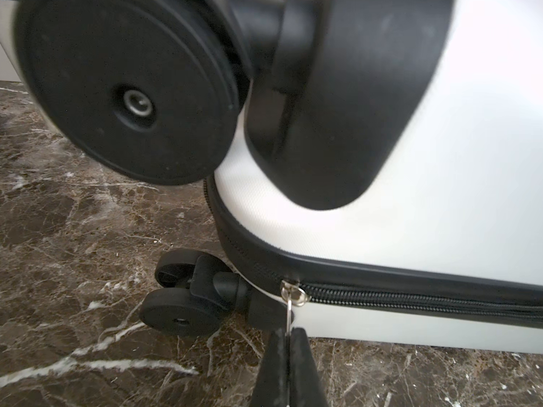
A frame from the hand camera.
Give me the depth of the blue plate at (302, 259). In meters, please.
Blue plate not found
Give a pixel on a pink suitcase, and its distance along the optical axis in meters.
Not in the image
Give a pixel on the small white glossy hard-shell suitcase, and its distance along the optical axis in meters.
(485, 158), 0.072 m
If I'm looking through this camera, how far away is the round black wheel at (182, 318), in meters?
0.159
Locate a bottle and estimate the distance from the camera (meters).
No bottle in this image
